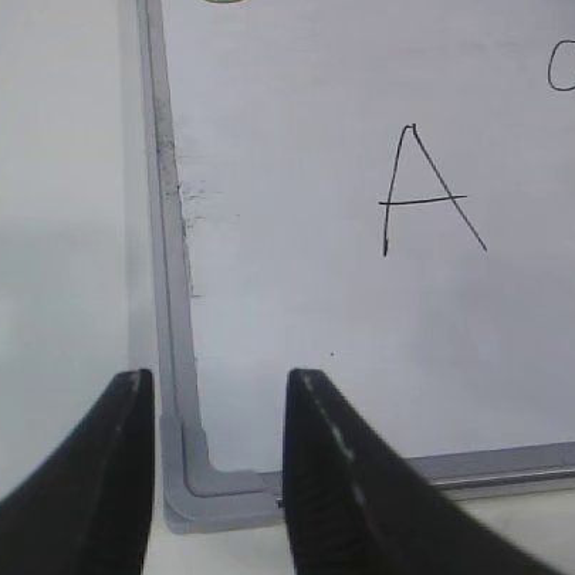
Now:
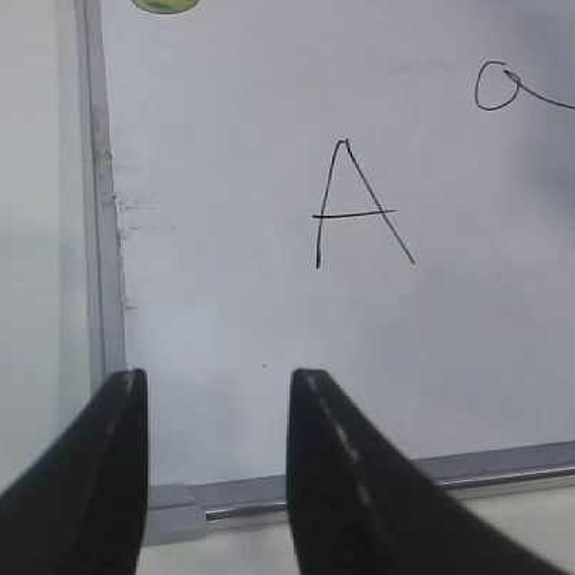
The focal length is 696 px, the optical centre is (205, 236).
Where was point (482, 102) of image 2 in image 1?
[555, 83]
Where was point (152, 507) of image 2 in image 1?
[217, 494]
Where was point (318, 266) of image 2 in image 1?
[385, 254]
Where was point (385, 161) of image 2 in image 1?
[453, 146]
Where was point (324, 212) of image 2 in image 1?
[391, 198]
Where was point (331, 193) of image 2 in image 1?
[398, 180]
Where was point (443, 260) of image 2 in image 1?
[516, 247]
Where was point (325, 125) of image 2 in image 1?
[390, 111]
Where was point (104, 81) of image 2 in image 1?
[166, 72]
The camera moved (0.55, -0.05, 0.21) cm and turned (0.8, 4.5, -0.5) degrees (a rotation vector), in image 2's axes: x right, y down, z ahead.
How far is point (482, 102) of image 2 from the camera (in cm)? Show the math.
Match in image 1: (555, 83)
Lens distortion: small
With the camera's turn undone = (555, 83) rotated by (-0.8, -4.5, 0.5) degrees = (489, 101)
Shift in x = 489 - 482 = 7 px, too small to triangulate
Estimated depth ~ 48.0 cm
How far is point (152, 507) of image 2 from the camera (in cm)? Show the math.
Match in image 1: (217, 494)
Lens distortion: small
With the camera's turn undone = (217, 494) rotated by (-0.8, -4.5, 0.5) degrees = (160, 505)
Shift in x = 160 - 152 = 8 px, too small to triangulate
Estimated depth ~ 30.0 cm
